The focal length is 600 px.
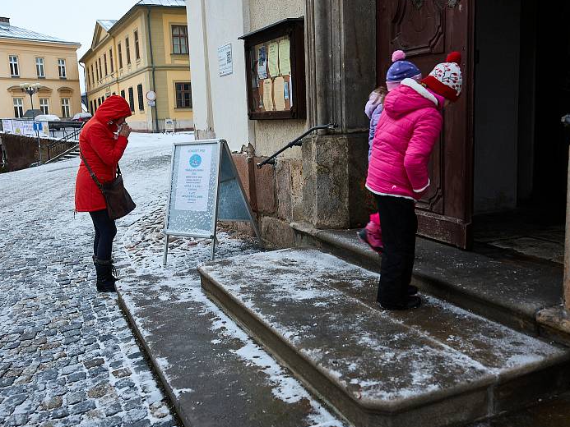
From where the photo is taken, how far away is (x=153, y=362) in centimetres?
337

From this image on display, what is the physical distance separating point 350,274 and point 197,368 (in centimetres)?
147

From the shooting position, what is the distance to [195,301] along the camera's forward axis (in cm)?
437

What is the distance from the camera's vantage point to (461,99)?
402cm

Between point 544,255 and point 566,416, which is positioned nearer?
point 566,416

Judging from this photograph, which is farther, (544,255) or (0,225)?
(0,225)

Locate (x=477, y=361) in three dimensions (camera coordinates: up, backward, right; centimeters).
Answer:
(-66, -266, 86)

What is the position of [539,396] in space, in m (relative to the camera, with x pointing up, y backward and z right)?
(-0.82, -2.66, 1.14)

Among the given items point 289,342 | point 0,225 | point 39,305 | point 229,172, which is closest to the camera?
point 289,342

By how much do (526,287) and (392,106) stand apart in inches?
47.7

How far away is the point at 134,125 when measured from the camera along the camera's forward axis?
3969 cm

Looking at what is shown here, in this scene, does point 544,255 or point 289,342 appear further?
point 544,255

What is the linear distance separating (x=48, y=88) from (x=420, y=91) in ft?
194

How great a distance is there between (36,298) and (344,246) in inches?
102

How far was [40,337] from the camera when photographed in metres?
4.06

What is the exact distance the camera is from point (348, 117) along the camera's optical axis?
5.01 metres

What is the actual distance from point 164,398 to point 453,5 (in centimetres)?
310

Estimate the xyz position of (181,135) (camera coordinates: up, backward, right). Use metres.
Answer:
(3.74, -28.76, -4.98)

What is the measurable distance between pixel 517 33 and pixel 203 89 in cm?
394

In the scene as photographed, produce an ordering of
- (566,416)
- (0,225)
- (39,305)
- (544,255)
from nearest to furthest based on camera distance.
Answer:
(566,416) → (544,255) → (39,305) → (0,225)

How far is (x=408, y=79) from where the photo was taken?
3146 mm

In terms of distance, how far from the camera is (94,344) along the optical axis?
3.89 m

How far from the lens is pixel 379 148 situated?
10.7 ft
